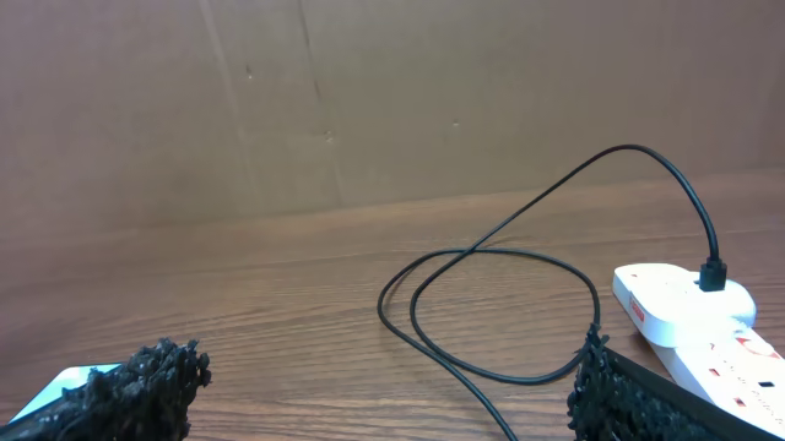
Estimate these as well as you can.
Input: Lateral offset direction of the black plug seen at (713, 268) relative to the TCP: left or right? Reply in plain English.
Output: Right, I think.
Input: Tell me how much farther the gripper must advance to line up with the black plug seen at (713, 268). No need to be exact. Reply in plain English.
Output: About 6 inches.
